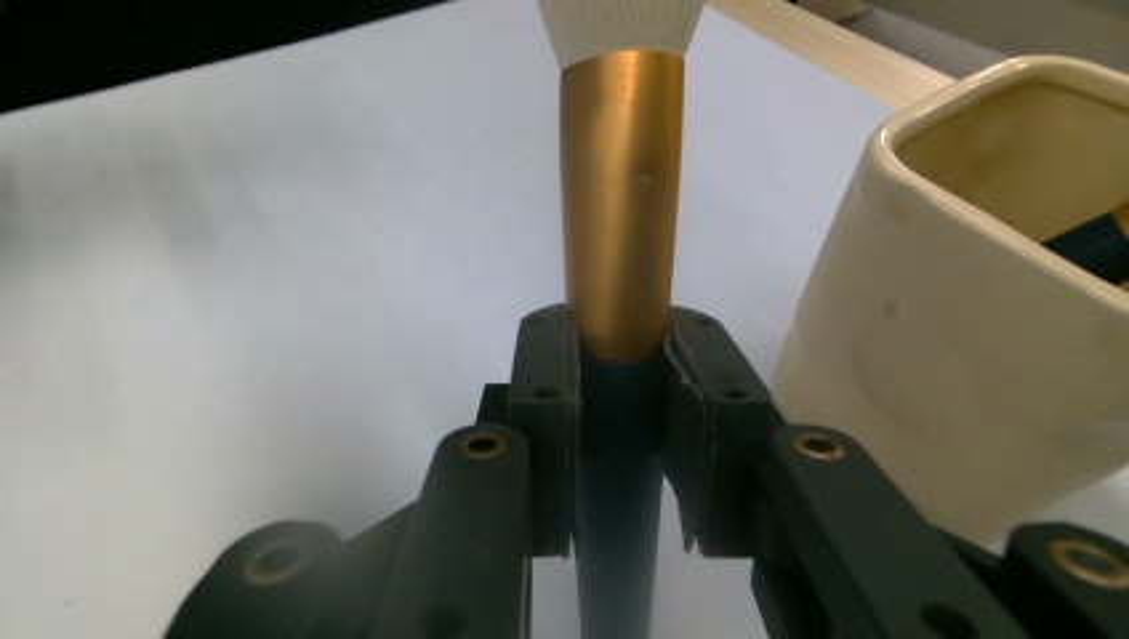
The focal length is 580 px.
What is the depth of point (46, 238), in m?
0.297
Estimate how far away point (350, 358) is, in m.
0.238
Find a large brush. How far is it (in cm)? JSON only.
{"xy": [621, 38], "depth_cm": 7.3}
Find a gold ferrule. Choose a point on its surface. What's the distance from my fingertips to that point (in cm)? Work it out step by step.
Where the fingertips would meet: at (609, 352), depth ≈ 11.2 cm
Gold ferrule: at (621, 86), depth ≈ 7.3 cm
Ahead = object depth − fingertip depth = 7.3 − 11.2 = -3.9 cm
Right of the fingertips ≈ -0.1 cm
Down from the fingertips ≈ -3.6 cm
Straight-line distance = √(ahead² + right² + down²) = √((-3.9)² + (-0.1)² + (-3.6)²) = 5.3 cm
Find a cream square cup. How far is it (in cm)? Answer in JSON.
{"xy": [954, 355], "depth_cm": 13.1}
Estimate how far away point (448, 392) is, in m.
0.225
